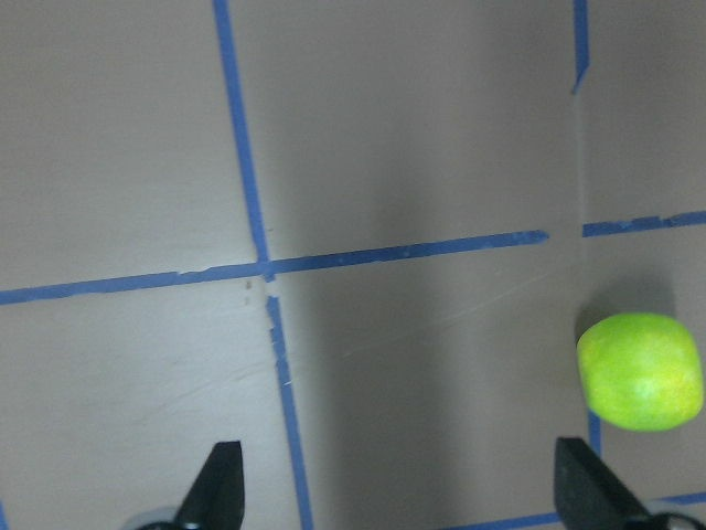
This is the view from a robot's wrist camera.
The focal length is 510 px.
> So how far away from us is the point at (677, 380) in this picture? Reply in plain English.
The camera sees the point at (677, 380) at a depth of 33.1 centimetres.
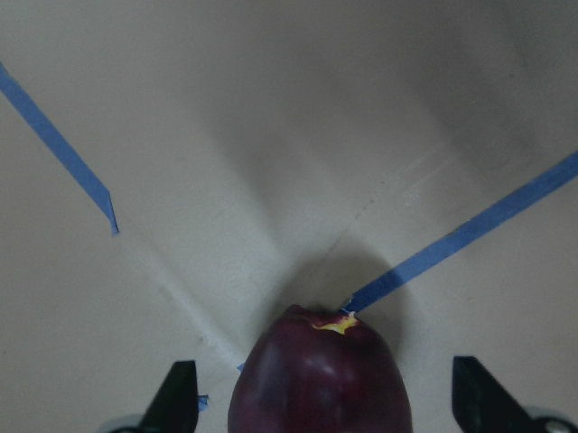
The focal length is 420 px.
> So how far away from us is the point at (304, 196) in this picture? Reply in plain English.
The camera sees the point at (304, 196) at a depth of 19.7 centimetres.
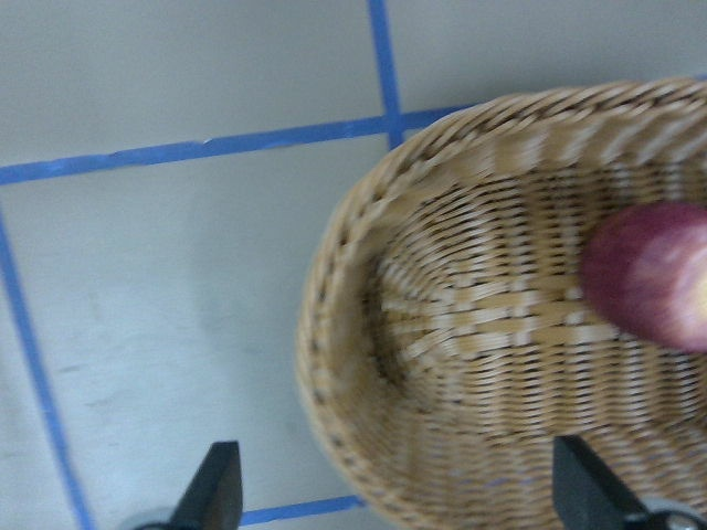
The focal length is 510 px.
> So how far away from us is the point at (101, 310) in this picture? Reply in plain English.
The camera sees the point at (101, 310) at a depth of 30.7 centimetres.
